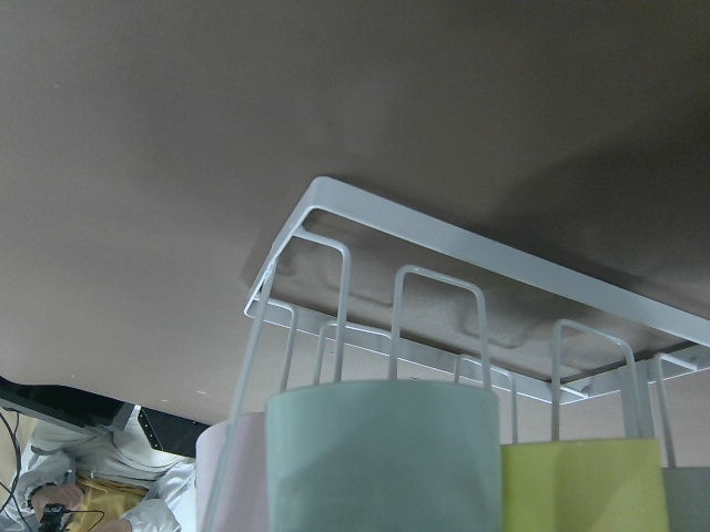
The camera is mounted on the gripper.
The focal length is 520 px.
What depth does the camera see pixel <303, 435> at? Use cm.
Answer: 14.2 cm.
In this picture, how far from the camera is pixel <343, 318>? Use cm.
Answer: 21.0 cm.
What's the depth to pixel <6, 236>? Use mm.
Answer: 290 mm.
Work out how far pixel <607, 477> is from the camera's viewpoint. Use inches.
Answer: 6.4 in.
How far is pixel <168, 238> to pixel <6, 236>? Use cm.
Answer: 10.4 cm.
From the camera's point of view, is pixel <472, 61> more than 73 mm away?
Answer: Yes.
